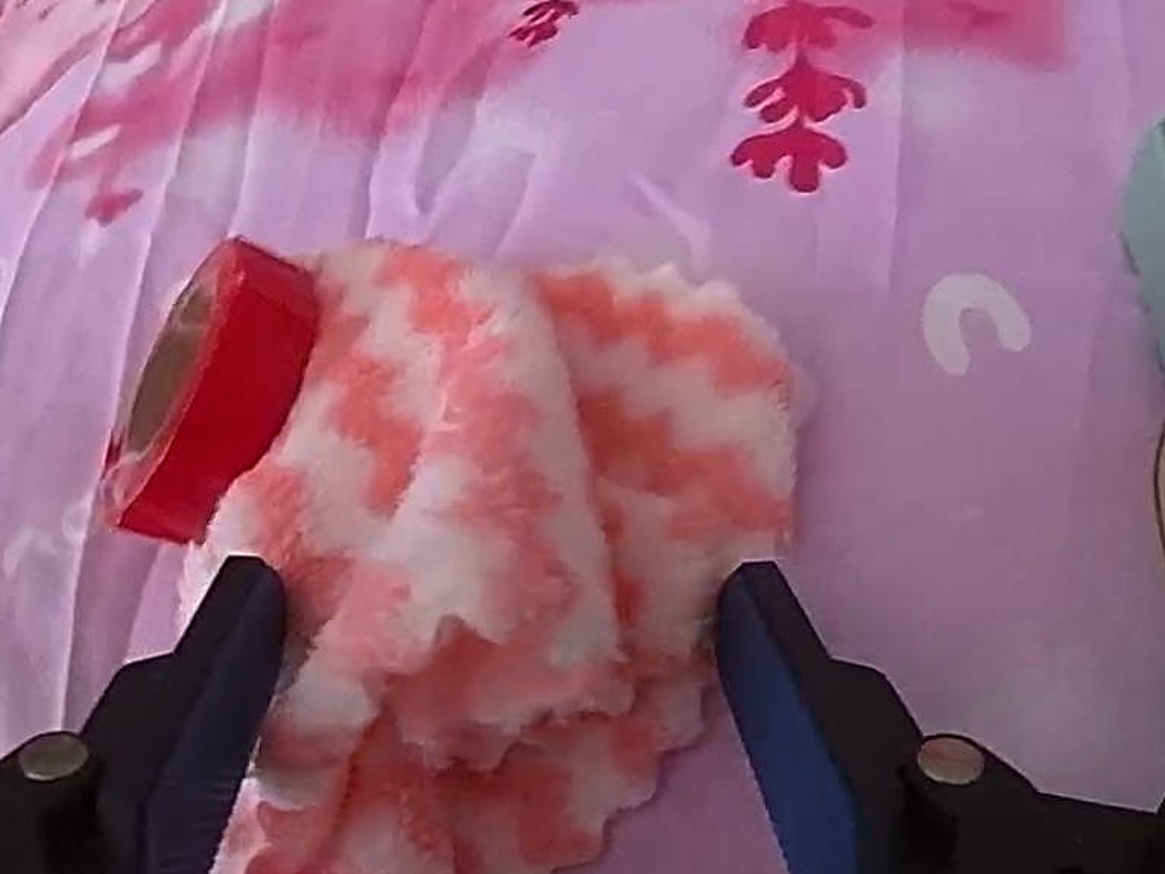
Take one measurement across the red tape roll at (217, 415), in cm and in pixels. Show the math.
Real size ≈ 5.2 cm
Edges: (147, 537), (279, 255)
Size in the image = √((279 - 147)² + (537 - 255)²) = 311 px
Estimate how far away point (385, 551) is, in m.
0.11
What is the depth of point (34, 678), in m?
0.15
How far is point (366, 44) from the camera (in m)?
0.24
